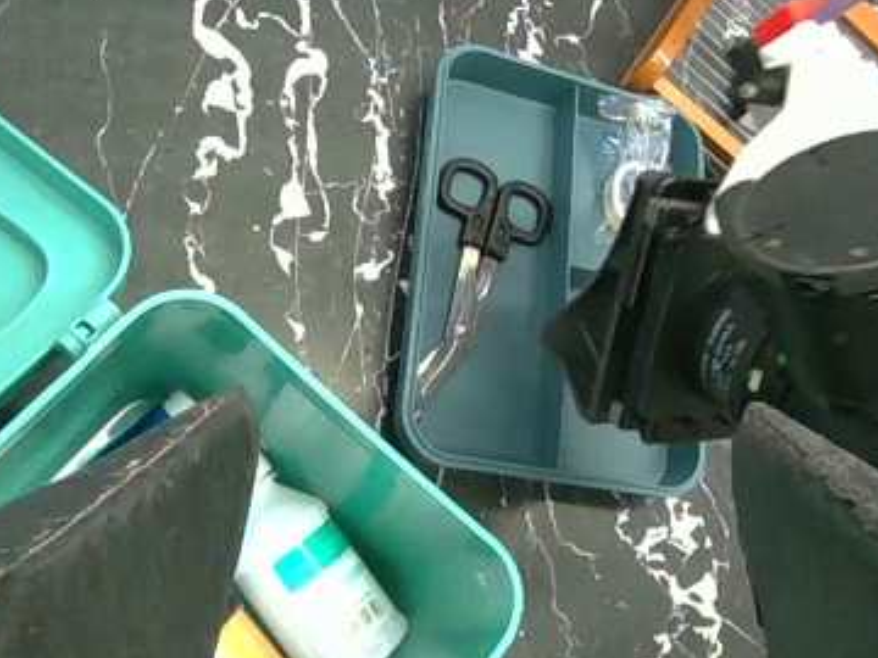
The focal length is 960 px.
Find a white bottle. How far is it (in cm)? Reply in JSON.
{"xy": [313, 595], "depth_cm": 35.6}
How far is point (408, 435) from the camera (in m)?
0.420
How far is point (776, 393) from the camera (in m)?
0.295
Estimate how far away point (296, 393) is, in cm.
31.7
